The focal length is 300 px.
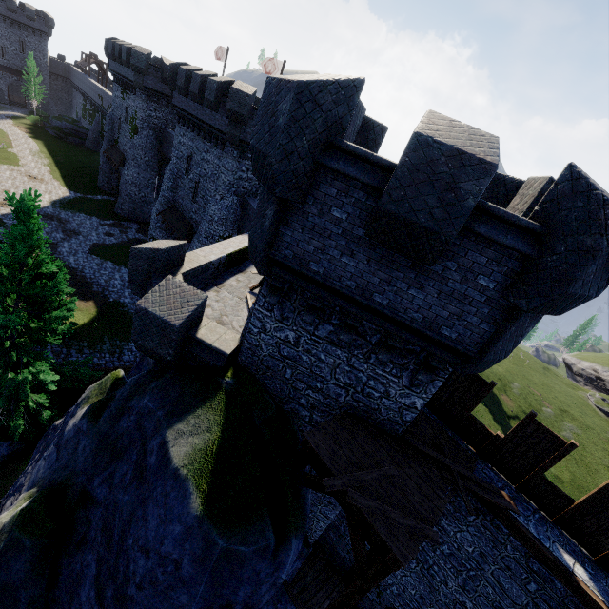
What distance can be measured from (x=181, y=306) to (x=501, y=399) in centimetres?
4551

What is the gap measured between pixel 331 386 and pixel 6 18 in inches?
3502

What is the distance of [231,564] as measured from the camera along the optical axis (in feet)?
20.7

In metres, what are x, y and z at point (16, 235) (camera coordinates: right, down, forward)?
(-9.56, -2.29, 10.11)

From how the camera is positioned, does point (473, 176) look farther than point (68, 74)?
No

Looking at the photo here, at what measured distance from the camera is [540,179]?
692 cm

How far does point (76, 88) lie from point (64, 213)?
165 ft

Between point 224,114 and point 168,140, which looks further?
point 168,140

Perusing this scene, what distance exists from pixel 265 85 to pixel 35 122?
7423cm

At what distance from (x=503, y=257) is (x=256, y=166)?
4.97 m

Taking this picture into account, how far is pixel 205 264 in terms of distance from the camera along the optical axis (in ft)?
40.8

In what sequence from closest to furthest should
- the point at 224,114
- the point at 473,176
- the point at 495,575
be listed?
the point at 473,176 < the point at 495,575 < the point at 224,114

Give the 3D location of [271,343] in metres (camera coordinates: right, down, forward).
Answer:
(-0.88, 1.03, 8.15)

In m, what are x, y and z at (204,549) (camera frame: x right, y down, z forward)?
(-2.06, 5.03, 6.25)

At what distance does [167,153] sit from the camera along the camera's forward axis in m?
35.0

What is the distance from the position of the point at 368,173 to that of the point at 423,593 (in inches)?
477

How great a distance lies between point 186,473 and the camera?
22.1 ft

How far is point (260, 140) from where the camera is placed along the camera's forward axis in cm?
574

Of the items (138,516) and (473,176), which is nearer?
(473,176)

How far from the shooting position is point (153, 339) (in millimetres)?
8336

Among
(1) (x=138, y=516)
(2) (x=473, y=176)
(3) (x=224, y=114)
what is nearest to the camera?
(2) (x=473, y=176)

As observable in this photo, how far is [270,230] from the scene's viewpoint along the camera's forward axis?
634 centimetres

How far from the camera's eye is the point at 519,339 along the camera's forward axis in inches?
240
